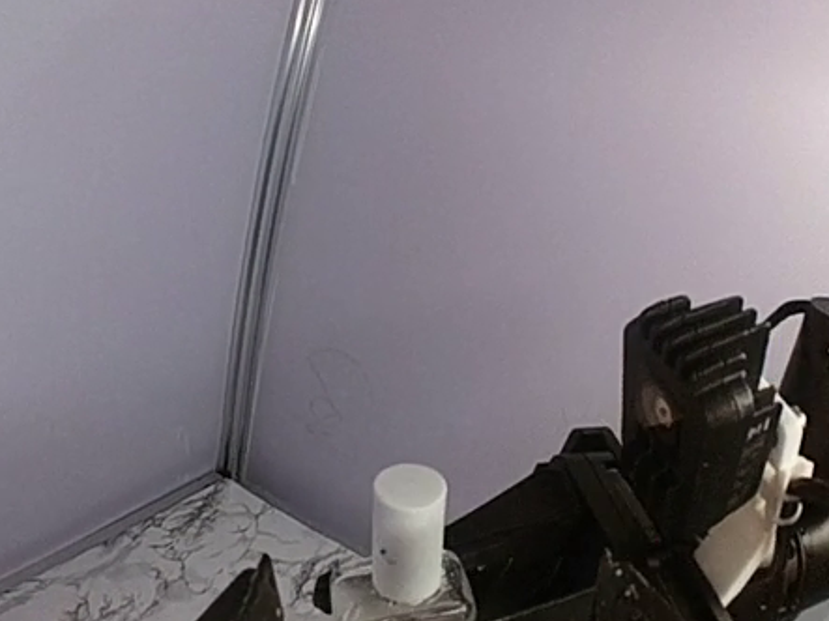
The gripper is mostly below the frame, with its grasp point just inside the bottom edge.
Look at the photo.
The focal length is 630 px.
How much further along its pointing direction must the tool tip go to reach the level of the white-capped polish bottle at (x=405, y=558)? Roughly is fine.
3 centimetres or so.
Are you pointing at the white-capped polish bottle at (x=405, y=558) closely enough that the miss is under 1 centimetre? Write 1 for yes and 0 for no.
0
